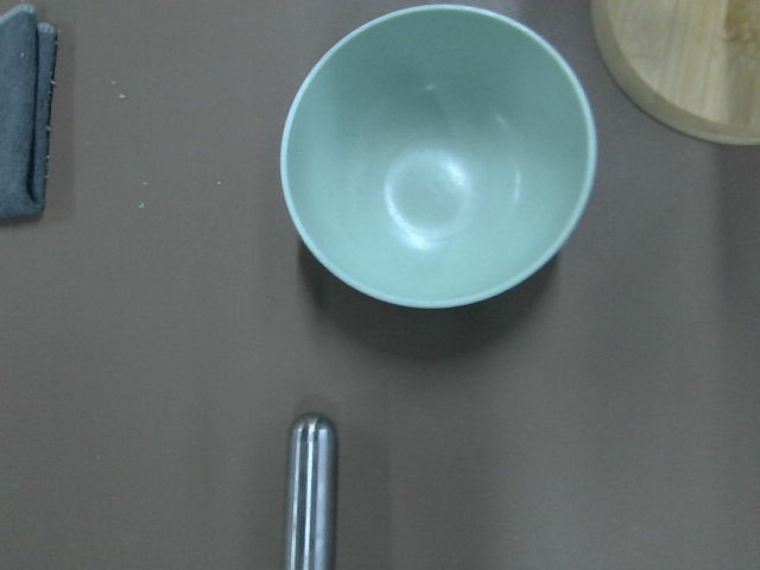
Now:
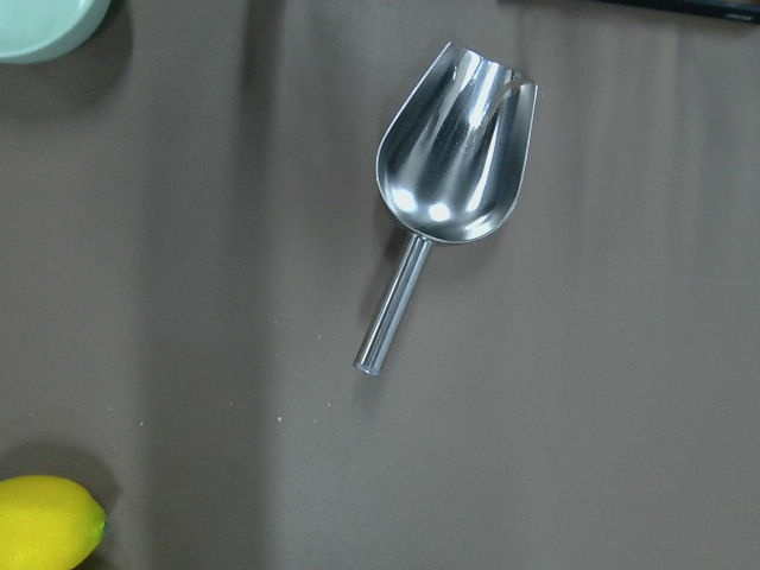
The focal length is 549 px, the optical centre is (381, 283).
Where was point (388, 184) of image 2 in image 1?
out of view
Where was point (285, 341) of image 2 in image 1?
out of view
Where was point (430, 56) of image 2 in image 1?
out of view
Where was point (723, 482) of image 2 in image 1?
out of view
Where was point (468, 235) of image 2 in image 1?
out of view
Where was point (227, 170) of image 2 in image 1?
[717, 419]
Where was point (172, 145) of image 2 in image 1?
[631, 386]
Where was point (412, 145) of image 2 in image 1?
out of view
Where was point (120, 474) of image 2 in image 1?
out of view
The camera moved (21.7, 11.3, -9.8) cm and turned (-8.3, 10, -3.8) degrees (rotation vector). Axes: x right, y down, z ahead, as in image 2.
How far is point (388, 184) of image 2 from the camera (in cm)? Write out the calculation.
Same point in image 1: out of view, so can't triangulate
Depth by eye ≈ 36.0 cm
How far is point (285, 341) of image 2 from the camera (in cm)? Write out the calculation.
Same point in image 1: out of view, so can't triangulate
Depth by eye ≈ 39.3 cm
